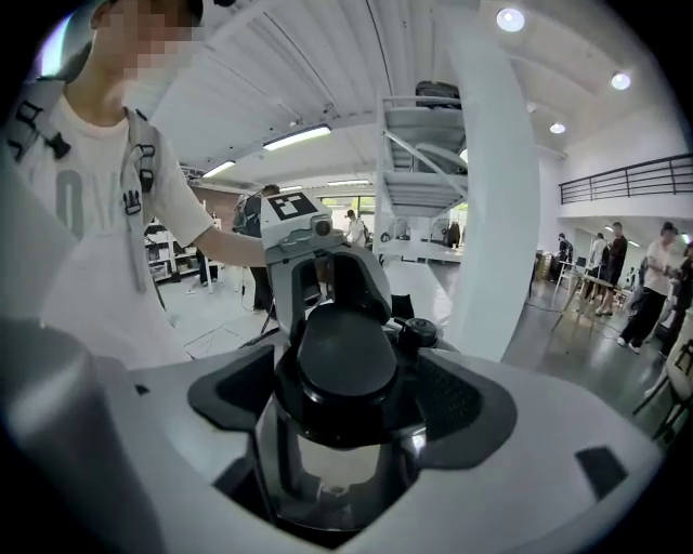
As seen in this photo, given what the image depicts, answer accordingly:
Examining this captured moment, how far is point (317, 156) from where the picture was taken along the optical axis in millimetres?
3425

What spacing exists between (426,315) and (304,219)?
105.6cm

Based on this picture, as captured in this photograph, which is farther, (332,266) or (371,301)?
(332,266)

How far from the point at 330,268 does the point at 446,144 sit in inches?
58.53

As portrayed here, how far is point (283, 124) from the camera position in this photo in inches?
82.55

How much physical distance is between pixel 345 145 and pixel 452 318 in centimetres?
359.5

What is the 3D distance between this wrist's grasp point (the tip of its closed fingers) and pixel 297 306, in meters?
0.04

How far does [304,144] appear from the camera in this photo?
9.296 ft

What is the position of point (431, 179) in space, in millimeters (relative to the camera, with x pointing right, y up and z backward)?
(489, 516, -793)

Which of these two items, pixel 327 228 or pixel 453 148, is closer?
pixel 327 228

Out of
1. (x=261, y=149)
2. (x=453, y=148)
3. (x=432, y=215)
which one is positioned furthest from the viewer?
(x=261, y=149)

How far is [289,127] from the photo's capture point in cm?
218.1

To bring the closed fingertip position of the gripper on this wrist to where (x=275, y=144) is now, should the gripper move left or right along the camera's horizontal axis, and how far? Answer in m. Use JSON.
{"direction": "left", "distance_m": 1.106}

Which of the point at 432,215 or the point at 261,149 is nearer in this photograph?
the point at 432,215

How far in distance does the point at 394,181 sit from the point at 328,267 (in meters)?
0.95

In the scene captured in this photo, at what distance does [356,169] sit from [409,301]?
4058 mm

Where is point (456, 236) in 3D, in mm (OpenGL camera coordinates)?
(3606, 1097, -4651)

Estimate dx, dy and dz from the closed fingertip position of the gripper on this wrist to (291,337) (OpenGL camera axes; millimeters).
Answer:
(-31, 6, -2)

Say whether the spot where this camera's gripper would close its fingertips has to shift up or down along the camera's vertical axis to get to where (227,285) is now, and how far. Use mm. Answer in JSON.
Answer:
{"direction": "down", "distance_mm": 272}

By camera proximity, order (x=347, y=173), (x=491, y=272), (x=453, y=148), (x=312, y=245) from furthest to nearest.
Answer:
1. (x=347, y=173)
2. (x=453, y=148)
3. (x=491, y=272)
4. (x=312, y=245)

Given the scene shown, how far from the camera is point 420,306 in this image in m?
1.10

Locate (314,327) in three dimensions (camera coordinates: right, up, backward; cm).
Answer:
(-2.1, -4.0, -10.9)

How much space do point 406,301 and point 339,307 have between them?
1.17m

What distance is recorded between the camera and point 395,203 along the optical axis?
1.61 m

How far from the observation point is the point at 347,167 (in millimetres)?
4010

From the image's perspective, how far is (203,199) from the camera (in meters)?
3.88

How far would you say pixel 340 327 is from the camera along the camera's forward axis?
0.11 meters
